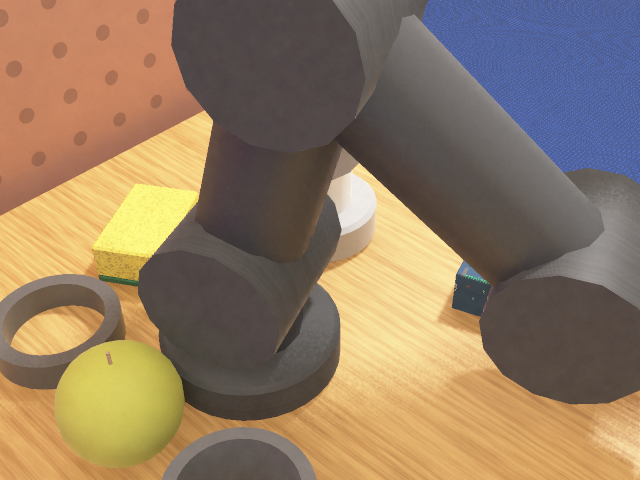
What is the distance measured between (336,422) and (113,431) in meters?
0.16

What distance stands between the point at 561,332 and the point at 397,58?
187mm

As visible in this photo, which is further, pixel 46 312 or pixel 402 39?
pixel 46 312

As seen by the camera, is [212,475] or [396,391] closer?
[212,475]

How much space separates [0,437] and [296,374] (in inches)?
8.25

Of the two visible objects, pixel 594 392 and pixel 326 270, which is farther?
pixel 326 270

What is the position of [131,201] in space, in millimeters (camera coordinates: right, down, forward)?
(-163, -33, 716)

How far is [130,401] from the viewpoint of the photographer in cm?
50.8

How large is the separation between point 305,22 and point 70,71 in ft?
1.58

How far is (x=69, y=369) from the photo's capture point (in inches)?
20.86

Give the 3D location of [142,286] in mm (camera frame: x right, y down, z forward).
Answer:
(-116, 30, 539)

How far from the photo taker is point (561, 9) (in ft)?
10.38

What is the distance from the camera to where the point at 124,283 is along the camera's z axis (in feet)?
2.26

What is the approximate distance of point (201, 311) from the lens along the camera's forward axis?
53.2 centimetres

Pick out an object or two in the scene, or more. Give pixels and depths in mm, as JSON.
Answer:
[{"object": "sponge", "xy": [139, 231], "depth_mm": 685}]

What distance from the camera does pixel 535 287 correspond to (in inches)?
18.30

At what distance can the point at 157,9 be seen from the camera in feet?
2.74

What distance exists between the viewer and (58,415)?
1.706ft
